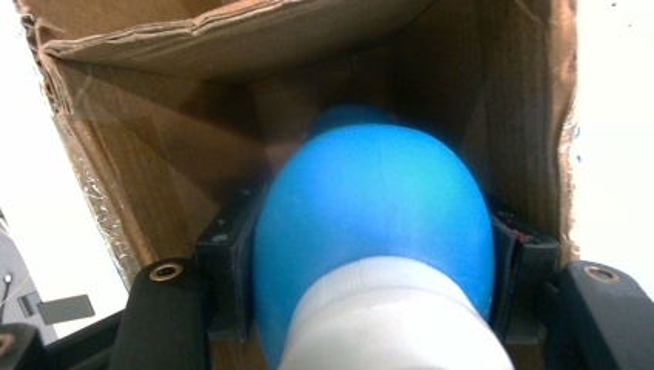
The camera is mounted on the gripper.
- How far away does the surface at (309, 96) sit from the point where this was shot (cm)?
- 22.5cm
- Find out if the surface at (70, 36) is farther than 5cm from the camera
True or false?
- true
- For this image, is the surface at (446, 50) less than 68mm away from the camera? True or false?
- false
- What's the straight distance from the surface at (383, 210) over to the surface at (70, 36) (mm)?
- 76mm
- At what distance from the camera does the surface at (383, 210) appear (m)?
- 0.067m
